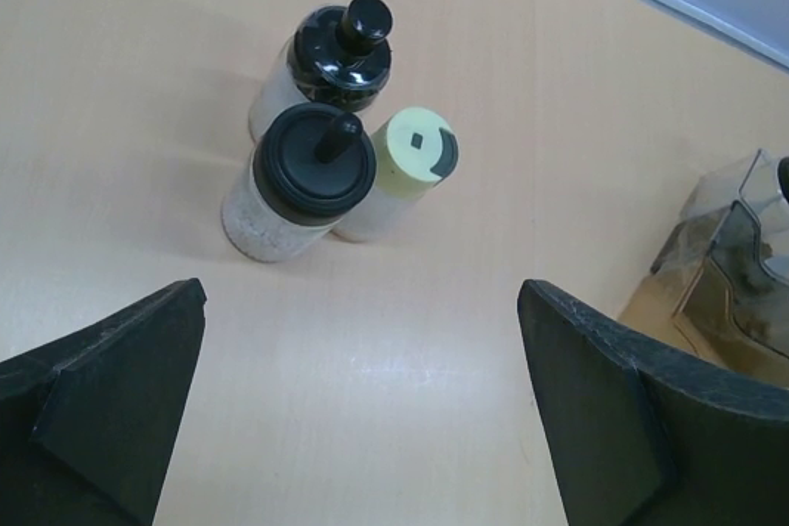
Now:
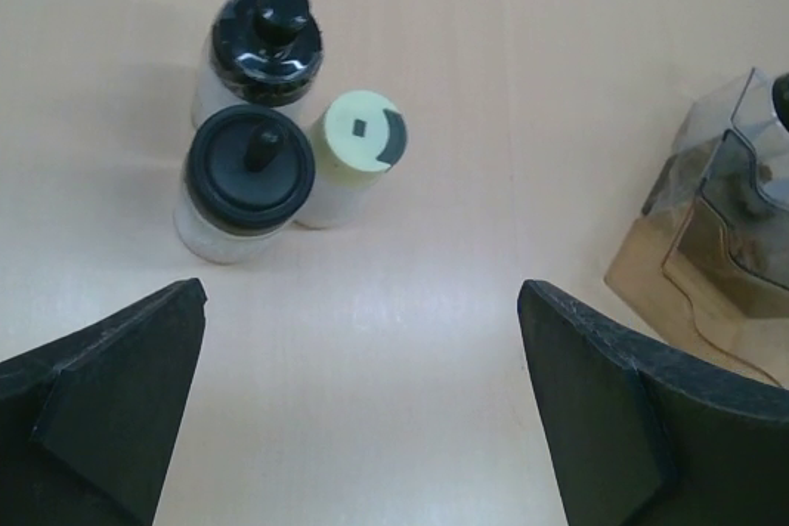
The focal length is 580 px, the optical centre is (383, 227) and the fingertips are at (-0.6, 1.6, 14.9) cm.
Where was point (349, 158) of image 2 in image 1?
[406, 166]
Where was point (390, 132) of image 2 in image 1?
[444, 149]
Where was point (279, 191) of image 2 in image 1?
[341, 185]
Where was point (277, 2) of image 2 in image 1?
[363, 14]
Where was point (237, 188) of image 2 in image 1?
[304, 176]
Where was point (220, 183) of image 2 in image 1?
[290, 170]
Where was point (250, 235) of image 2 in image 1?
[307, 225]
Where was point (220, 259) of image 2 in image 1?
[261, 255]
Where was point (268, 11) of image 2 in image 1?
[356, 20]
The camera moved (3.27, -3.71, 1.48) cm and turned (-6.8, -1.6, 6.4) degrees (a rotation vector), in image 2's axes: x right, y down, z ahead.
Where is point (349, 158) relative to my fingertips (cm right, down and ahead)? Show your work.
In image 1: (406, 166)
Lens distortion: small
Without the rotation = (406, 166) rotated by (6.8, 1.6, -6.4) degrees = (412, 92)
Shift in y = 92 - 158 = -66 px
Pixels from centre = 92 - 227 = -135 px
Depth = (focal length · move down - pixels from centre · move ahead) / shift = (580 · (-3.71) - (-135) · 1.48) / (-66) = (-2151.8 - (-199.8)) / (-66) = -1952 / (-66) = 29.6 cm
Right of the camera = (x - centre x) · depth / focal length = (349 - 383) · 29.6 / 580 = -1.7 cm
Down from the camera = (y - centre y) · depth / focal length = (158 - 227) · 29.6 / 580 = -3.5 cm
From the fingertips = (right, down, depth) - fingertips = (-1.7, -3.5, 29.6) - (-0.6, 1.6, 14.9) = (-1.1, -5.1, 14.7) cm
Between the fingers? no
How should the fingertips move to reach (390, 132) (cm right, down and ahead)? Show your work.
In image 1: (444, 149)
Lens distortion: small
Without the rotation = (444, 149) rotated by (6.8, 1.6, -6.4) degrees = (449, 70)
Shift in y = 70 - 132 = -62 px
Pixels from centre = 70 - 227 = -157 px
Depth = (focal length · move down - pixels from centre · move ahead) / shift = (580 · (-3.71) - (-157) · 1.48) / (-62) = (-2151.8 - (-232.36)) / (-62) = -1919.44 / (-62) = 31.0 cm
Right of the camera = (x - centre x) · depth / focal length = (390 - 383) · 31.0 / 580 = 0.4 cm
Down from the camera = (y - centre y) · depth / focal length = (132 - 227) · 31.0 / 580 = -5.1 cm
From the fingertips = (right, down, depth) - fingertips = (0.4, -5.1, 31.0) - (-0.6, 1.6, 14.9) = (1.0, -6.7, 16.1) cm
Between the fingers? no
